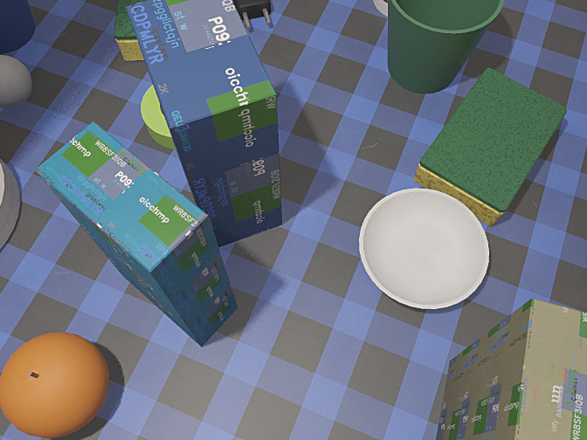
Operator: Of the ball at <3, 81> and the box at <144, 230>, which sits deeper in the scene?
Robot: The ball.
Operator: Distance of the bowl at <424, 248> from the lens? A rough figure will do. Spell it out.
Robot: Seventeen inches.
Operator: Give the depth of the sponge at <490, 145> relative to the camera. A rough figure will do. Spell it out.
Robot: Seventeen inches.
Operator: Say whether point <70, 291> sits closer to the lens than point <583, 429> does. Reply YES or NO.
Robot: NO.
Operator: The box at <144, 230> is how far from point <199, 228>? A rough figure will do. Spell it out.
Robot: One inch.
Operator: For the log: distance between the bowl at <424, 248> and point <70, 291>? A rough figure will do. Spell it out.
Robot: Eleven inches.
